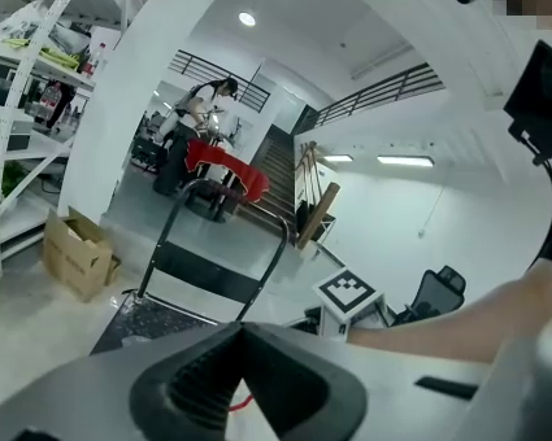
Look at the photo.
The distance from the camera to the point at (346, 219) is 4.464 m.
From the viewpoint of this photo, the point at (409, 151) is 3.203 m away.
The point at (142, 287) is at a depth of 0.717 m.
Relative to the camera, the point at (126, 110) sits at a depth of 0.787 m.
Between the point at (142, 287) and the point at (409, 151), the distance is 4.206 m.
